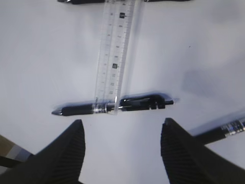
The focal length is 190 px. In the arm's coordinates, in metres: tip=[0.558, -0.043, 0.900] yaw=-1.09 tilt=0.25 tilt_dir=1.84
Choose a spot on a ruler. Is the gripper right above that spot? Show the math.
Ruler: at (115, 53)
Going straight down, the gripper lands at: (140, 77)
Error right in the image ≈ -0.029 m
Error up in the image ≈ 0.024 m
Image right, in the arm's axes = (cos(yaw), sin(yaw)) = (cos(-1.09), sin(-1.09)) = (0.462, -0.887)
Image up, in the arm's axes = (-sin(yaw), cos(yaw)) = (0.887, 0.462)
Move = error right * image right + error up * image up = -0.029 * (0.462, -0.887) + 0.024 * (0.887, 0.462) = (0.008, 0.037) m
Target = tip + move = (0.558, -0.043) + (0.008, 0.037) = (0.566, -0.006) m
Distance to move = sqrt(0.008^2 + 0.037^2) = 0.038 m
Lined up (within 0.02 m)? 0.038 >= 0.02, so no
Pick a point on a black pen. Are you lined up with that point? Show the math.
Black pen: at (132, 105)
Going straight down, the gripper lands at: (140, 77)
Error right in the image ≈ -0.006 m
Error up in the image ≈ -0.029 m
Image right, in the arm's axes = (cos(yaw), sin(yaw)) = (cos(-1.09), sin(-1.09)) = (0.462, -0.887)
Image up, in the arm's axes = (-sin(yaw), cos(yaw)) = (0.887, 0.462)
Move = error right * image right + error up * image up = -0.006 * (0.462, -0.887) + (-0.029) * (0.887, 0.462) = (-0.028, -0.008) m
Target = tip + move = (0.558, -0.043) + (-0.028, -0.008) = (0.530, -0.051) m
Distance to move = sqrt((-0.028)^2 + (-0.008)^2) = 0.029 m
Lined up (within 0.02 m)? 0.029 >= 0.02, so no
